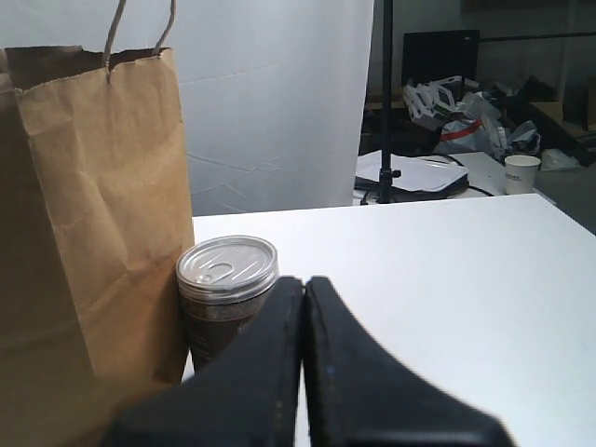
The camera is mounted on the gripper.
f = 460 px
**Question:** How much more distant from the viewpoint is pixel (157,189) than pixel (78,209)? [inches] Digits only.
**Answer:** 3.1

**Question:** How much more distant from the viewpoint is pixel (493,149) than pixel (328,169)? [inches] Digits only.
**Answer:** 67.6

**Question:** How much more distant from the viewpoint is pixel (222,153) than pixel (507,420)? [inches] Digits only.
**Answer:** 26.9

